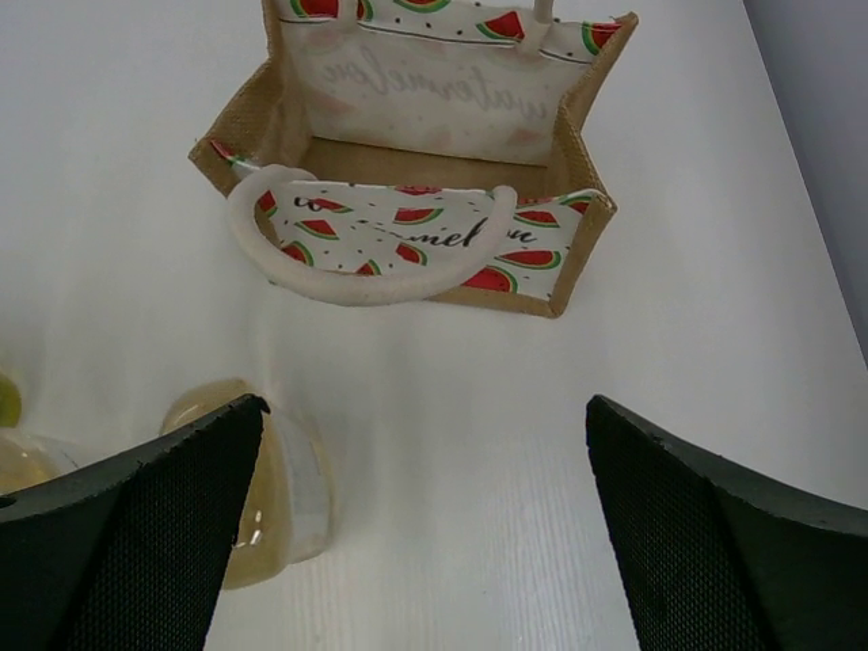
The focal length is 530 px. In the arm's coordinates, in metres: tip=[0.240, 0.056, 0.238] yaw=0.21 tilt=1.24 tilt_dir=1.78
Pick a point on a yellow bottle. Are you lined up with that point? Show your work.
Yellow bottle: at (285, 528)
Going straight down, the gripper lands at: (424, 479)
Offset right in the image: about -0.057 m
Offset up in the image: about -0.033 m
Image right, in the arm's axes = (cos(yaw), sin(yaw)) = (cos(0.21), sin(0.21)) = (0.978, 0.208)
Image up, in the arm's axes = (-sin(yaw), cos(yaw)) = (-0.208, 0.978)
Move = offset right * image right + offset up * image up = -0.057 * (0.978, 0.208) + (-0.033) * (-0.208, 0.978) = (-0.049, -0.044) m
New position = tip + move = (0.240, 0.056) + (-0.049, -0.044) = (0.191, 0.012) m
Length of the move = sqrt((-0.049)^2 + (-0.044)^2) = 0.066 m
Lined up (within 0.02 m)? 0.066 >= 0.02, so no
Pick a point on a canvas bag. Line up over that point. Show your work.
Canvas bag: at (330, 111)
Going straight down, the gripper lands at: (424, 479)
Offset right in the image: about -0.071 m
Offset up in the image: about 0.252 m
Image right, in the arm's axes = (cos(yaw), sin(yaw)) = (cos(0.21), sin(0.21)) = (0.978, 0.208)
Image up, in the arm's axes = (-sin(yaw), cos(yaw)) = (-0.208, 0.978)
Move = offset right * image right + offset up * image up = -0.071 * (0.978, 0.208) + 0.252 * (-0.208, 0.978) = (-0.122, 0.232) m
New position = tip + move = (0.240, 0.056) + (-0.122, 0.232) = (0.118, 0.288) m
Length of the move = sqrt((-0.122)^2 + 0.232^2) = 0.262 m
Already lined up (within 0.02 m)? 0.262 >= 0.02, so no
